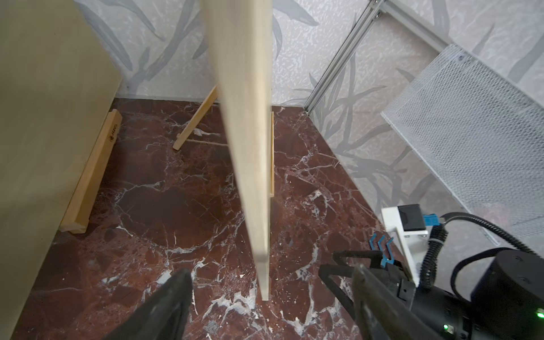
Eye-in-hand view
how far r the fingers from the small wooden easel near (182,135)
A: 76.9cm
B: 36.0cm
C: 351.9cm
D: 164.5cm
Answer: B
